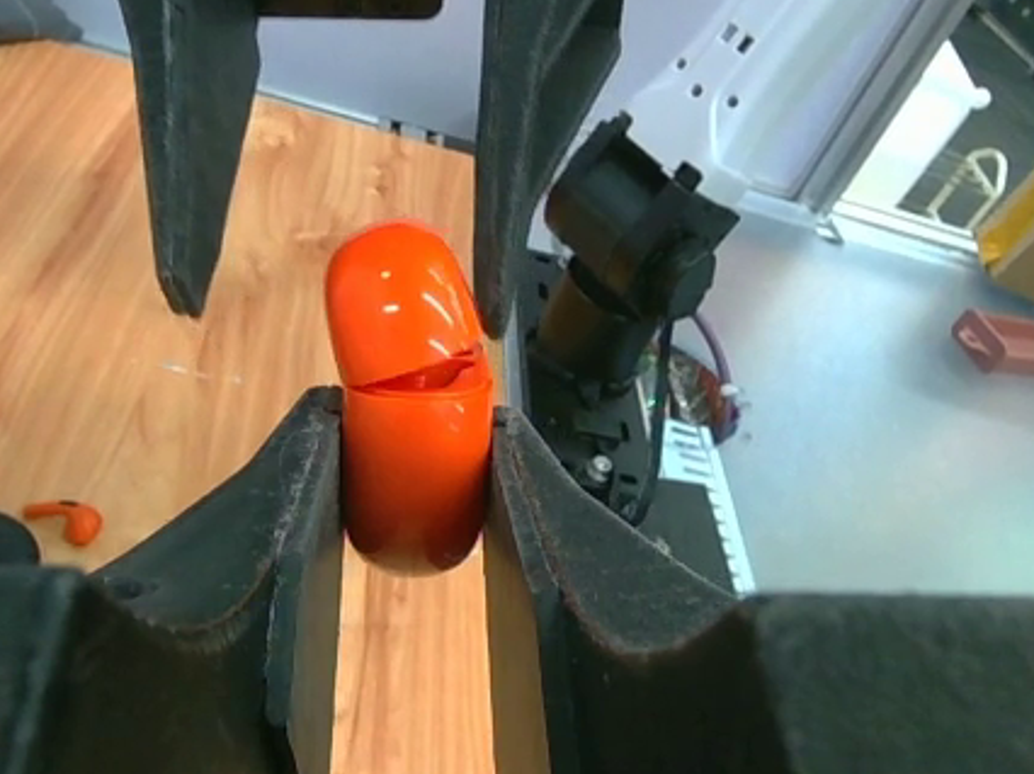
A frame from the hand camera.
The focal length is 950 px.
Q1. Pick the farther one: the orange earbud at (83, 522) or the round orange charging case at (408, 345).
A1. The orange earbud, by depth.

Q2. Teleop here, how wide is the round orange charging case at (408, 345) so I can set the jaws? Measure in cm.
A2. It measures about 1.9 centimetres.

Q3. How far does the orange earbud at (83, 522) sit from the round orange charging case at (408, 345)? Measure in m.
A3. Looks like 0.311 metres.

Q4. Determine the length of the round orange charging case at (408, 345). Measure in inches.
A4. It's 1.9 inches long.

